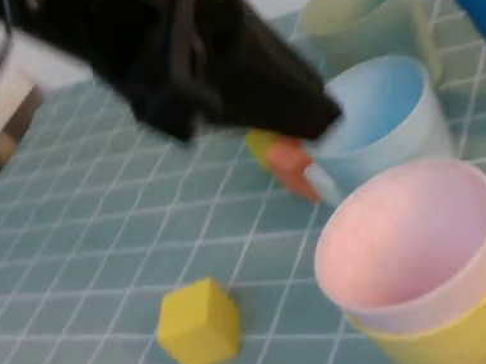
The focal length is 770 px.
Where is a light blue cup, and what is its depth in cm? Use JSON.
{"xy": [381, 143], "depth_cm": 39.1}
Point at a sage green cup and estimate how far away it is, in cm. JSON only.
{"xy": [372, 31], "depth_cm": 49.3}
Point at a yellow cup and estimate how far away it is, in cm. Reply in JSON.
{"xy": [462, 359], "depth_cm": 30.7}
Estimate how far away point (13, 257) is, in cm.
71.2
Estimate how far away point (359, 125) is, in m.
0.455
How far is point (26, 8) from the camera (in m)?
0.256
